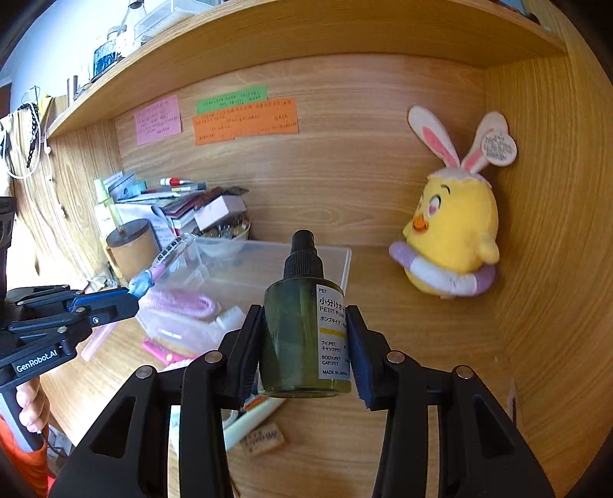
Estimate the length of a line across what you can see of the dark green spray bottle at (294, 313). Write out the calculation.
Actual span ≈ 3.5 cm
Edge pixels: (265, 315), (344, 312)
Span in pixels = √((344 - 265)² + (315 - 312)²) = 79 px
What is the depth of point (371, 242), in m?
0.432
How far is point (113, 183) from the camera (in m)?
0.375
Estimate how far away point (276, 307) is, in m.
0.100
